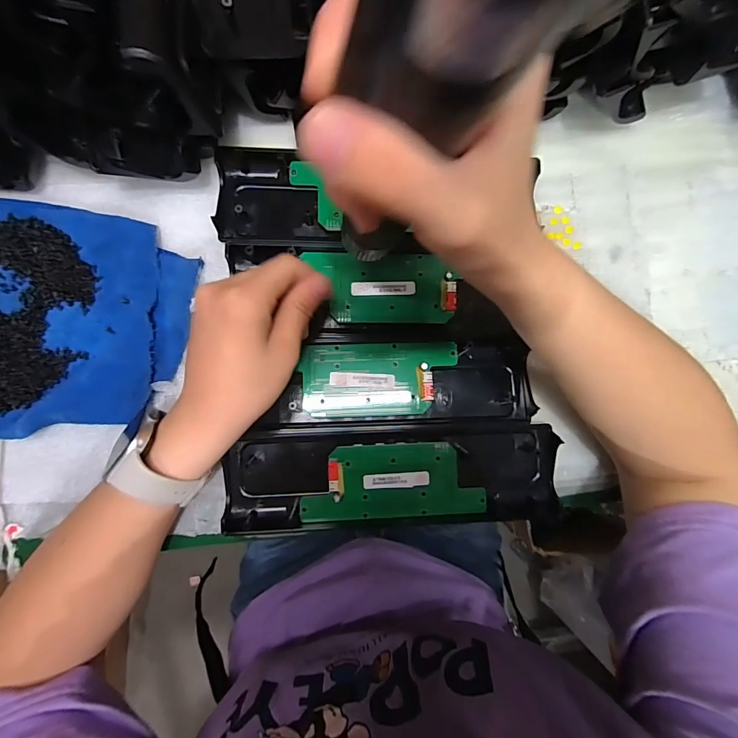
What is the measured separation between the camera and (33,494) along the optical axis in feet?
0.936

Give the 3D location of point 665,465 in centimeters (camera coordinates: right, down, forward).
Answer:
(17.7, 5.8, 23.3)

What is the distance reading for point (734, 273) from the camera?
32.3 centimetres

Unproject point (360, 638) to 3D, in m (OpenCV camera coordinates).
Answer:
(-0.006, 0.212, 0.306)

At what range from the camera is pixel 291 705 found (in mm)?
248

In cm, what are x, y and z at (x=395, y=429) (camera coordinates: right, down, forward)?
(2.0, 4.7, 30.0)

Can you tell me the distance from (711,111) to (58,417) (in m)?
0.584

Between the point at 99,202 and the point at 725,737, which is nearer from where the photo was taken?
the point at 725,737

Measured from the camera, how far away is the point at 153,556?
26.3 cm

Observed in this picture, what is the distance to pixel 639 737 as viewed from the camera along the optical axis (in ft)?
0.588

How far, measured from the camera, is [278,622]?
38.8 cm

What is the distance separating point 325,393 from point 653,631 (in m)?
0.234

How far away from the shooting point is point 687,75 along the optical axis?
0.281 m

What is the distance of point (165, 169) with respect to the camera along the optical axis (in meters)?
0.277

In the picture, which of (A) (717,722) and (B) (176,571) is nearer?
(A) (717,722)

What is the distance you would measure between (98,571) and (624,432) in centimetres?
32.9

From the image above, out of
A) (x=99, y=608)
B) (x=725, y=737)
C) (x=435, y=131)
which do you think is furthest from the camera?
(x=99, y=608)

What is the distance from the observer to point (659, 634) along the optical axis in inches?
7.84

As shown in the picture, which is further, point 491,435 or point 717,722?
point 491,435

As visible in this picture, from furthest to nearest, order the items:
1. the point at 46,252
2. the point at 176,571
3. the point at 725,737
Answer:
the point at 176,571, the point at 46,252, the point at 725,737

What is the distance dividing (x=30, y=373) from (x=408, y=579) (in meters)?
0.375

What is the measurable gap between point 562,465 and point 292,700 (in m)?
0.255

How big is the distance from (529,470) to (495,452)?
2.9cm
